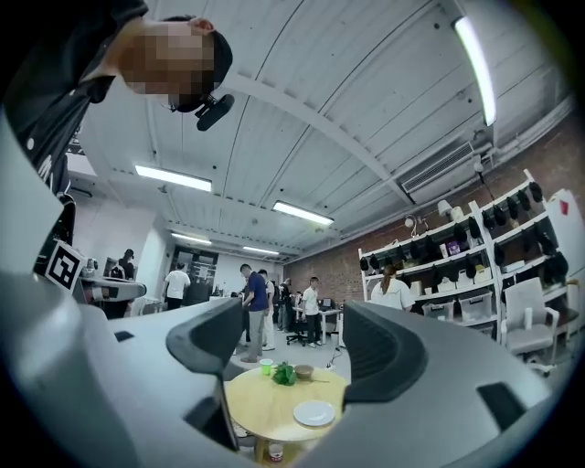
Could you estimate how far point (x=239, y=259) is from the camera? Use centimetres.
516.7 centimetres
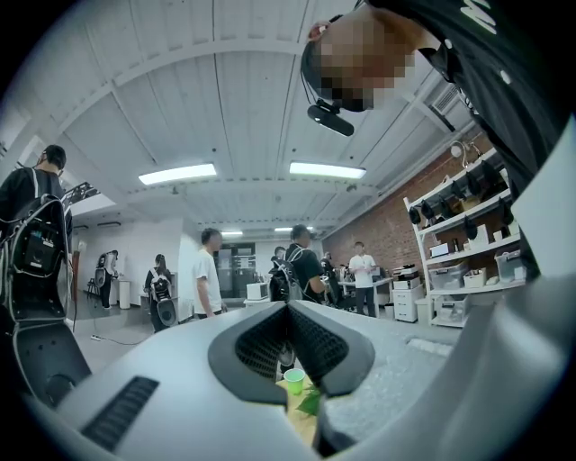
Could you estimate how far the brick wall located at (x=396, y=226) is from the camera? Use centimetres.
252.2 centimetres
